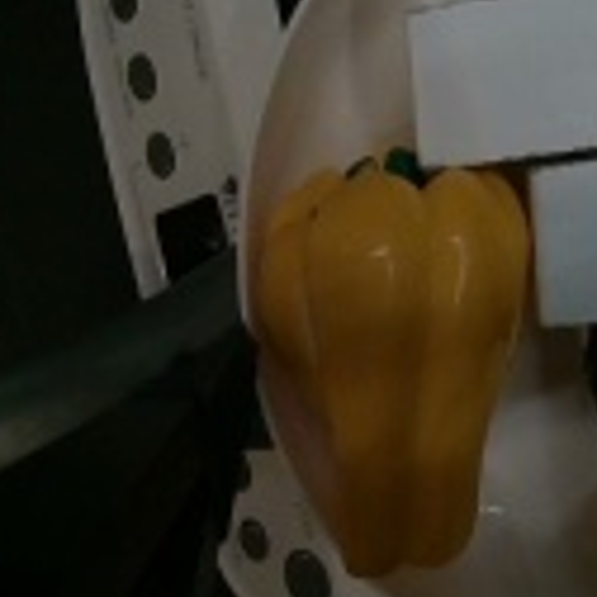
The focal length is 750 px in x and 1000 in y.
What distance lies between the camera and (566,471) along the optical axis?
16.0 centimetres

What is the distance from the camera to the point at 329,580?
19.1 cm

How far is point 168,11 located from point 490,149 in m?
0.09

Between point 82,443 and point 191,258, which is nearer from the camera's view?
point 82,443

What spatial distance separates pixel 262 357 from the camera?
0.14 m

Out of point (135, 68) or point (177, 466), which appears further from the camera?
point (135, 68)

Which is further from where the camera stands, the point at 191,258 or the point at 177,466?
the point at 191,258

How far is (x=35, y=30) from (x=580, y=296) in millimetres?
162

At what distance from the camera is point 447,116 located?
0.13 m

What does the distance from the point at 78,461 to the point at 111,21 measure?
113mm

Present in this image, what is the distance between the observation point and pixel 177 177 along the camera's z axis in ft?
0.62

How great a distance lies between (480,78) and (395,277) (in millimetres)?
34

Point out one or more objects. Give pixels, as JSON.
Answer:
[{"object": "squash", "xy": [395, 352]}]

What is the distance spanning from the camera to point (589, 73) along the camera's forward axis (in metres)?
0.12

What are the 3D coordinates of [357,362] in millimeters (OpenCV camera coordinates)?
(10, 8, 125)

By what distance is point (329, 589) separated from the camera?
191 mm

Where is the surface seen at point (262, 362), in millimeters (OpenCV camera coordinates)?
(-7, 9, 146)

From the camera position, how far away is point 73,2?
0.21 m
